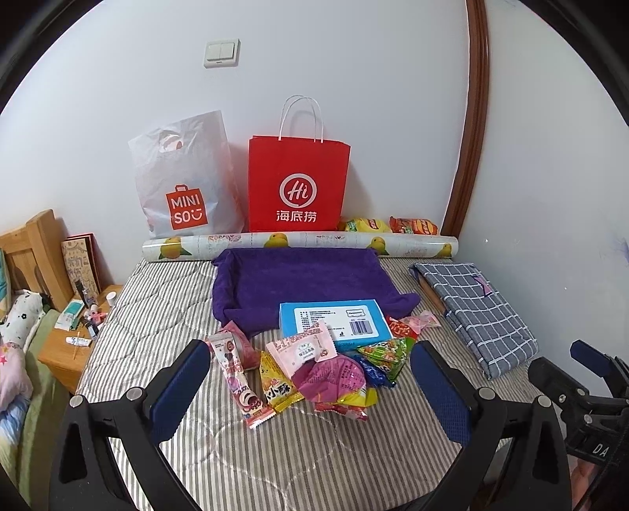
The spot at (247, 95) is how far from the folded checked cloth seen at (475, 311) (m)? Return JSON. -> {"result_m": 0.751}
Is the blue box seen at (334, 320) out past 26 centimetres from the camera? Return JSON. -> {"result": true}
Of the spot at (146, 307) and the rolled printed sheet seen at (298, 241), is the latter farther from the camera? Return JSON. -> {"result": true}
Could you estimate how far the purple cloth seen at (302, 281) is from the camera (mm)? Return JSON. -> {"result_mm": 509}
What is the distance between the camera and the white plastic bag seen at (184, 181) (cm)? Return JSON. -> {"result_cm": 43.8}
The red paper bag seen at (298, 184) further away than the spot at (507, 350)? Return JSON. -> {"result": true}
